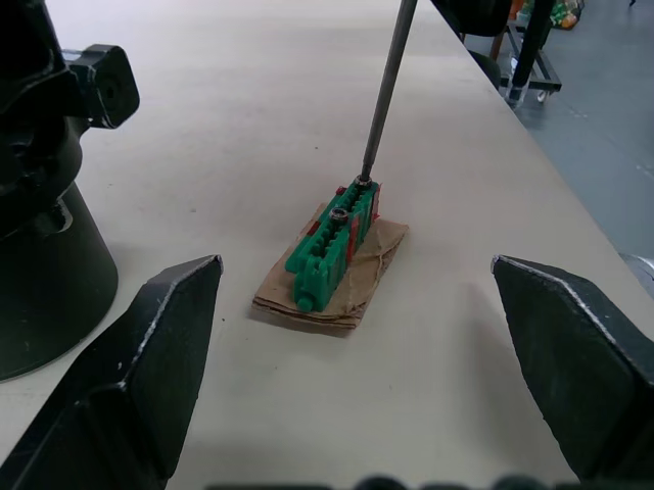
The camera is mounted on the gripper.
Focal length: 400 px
### i need the depth for the spot at x=420, y=371
About 9.6 centimetres.

### How far off is the spot at x=472, y=132 from whoever took this picture?
About 18.3 centimetres.

### I'm trying to tell which is farther from the camera, the spot at x=88, y=338 or the spot at x=436, y=190.
The spot at x=436, y=190.

### Distance between the spot at x=50, y=293 and the small green block at x=333, y=242 please
About 6.5 centimetres.

### how far away is the small green block at x=333, y=242 from the camera in this shot
About 10.3 centimetres.

### Depth of the spot at x=39, y=162 from the viewer?
About 6.9 centimetres.

